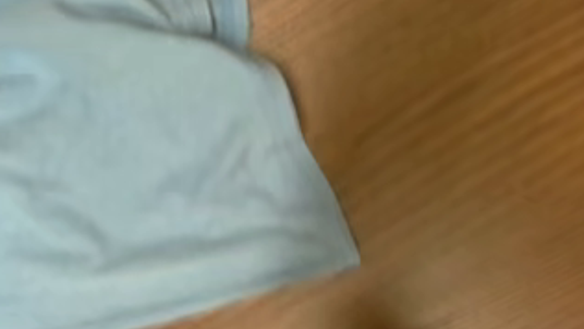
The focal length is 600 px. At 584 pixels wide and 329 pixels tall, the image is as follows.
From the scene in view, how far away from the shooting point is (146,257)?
0.357 metres

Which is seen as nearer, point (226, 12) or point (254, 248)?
point (226, 12)

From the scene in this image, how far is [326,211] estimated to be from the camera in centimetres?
35.3

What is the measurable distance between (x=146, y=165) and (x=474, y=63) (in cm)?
19.2

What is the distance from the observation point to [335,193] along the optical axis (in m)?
0.351

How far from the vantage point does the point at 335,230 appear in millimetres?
355

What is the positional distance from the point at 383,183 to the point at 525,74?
0.097 meters

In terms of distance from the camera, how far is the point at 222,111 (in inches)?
13.38

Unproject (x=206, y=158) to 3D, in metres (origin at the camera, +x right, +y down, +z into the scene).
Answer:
(-0.050, -0.004, 0.345)

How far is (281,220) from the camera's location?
0.353 metres

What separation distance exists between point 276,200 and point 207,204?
4.0 cm

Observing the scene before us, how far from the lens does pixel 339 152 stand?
346mm

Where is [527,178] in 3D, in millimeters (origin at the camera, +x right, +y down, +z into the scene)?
(132, 8, 352)

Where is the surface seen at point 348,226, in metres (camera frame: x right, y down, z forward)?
(0.032, 0.036, 0.355)

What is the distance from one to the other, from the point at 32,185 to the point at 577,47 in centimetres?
31.8

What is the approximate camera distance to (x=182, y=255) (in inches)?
14.06

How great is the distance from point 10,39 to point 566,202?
0.330 m

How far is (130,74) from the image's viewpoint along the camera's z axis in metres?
0.335

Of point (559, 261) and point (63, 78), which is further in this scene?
point (559, 261)

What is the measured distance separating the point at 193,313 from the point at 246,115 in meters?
0.127
